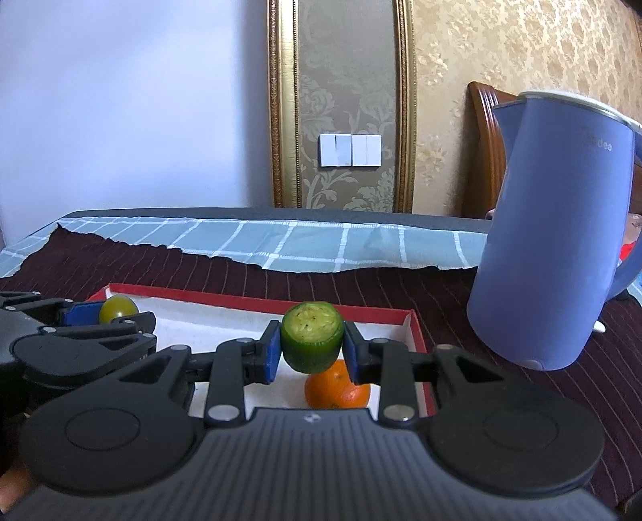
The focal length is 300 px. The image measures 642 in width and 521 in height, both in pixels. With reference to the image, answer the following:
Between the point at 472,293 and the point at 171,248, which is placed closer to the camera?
the point at 472,293

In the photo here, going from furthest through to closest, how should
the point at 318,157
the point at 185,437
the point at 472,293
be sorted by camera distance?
the point at 318,157, the point at 472,293, the point at 185,437

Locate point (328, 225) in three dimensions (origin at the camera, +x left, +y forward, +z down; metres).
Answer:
(-0.026, 0.494, -0.050)

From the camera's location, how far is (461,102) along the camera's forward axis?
80.0 cm

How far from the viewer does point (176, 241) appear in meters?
0.465

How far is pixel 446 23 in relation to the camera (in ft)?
2.216

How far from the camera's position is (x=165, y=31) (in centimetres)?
63.9

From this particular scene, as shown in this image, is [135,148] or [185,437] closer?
[185,437]

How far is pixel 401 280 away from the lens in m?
0.336

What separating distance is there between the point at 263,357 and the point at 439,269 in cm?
30.6

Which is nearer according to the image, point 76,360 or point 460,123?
point 76,360

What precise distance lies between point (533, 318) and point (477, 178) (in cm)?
80.2

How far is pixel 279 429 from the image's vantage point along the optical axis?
5.2 cm

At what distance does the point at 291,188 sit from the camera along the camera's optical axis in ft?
2.614

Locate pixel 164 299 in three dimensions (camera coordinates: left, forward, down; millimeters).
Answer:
(148, 270, 43)

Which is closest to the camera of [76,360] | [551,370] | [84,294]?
[76,360]

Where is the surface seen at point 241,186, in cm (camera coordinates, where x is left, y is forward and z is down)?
(21.9, 88.5, -21.5)

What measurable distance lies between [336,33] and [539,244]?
0.759 m

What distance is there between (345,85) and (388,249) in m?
0.536

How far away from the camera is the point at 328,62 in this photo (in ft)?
2.228

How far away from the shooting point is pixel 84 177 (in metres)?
0.792

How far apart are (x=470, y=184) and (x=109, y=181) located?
1.219m

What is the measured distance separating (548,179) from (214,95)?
2.814ft
